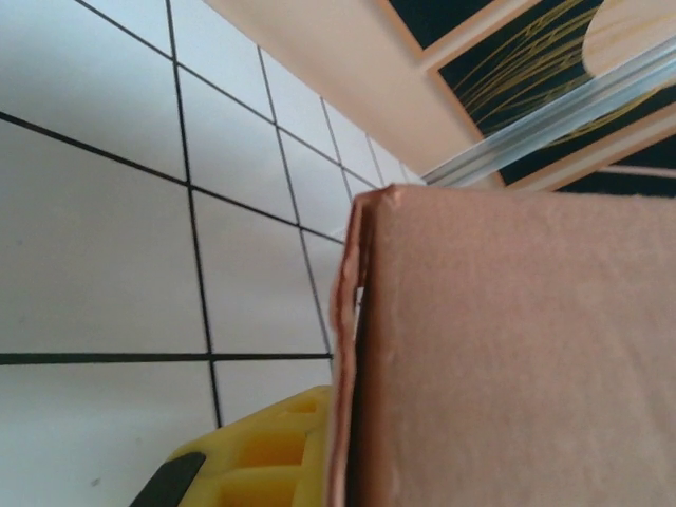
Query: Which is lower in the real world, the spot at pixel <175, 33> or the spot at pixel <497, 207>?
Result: the spot at pixel <175, 33>
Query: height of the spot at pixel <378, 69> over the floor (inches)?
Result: 2.3 inches
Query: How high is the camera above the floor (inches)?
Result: 6.4 inches
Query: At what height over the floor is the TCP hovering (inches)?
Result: 4.2 inches
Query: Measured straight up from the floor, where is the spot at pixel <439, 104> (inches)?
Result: 3.5 inches
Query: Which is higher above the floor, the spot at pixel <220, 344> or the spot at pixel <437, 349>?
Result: the spot at pixel <437, 349>
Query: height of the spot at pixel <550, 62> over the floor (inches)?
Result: 9.2 inches
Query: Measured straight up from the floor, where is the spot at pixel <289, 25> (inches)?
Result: 0.9 inches
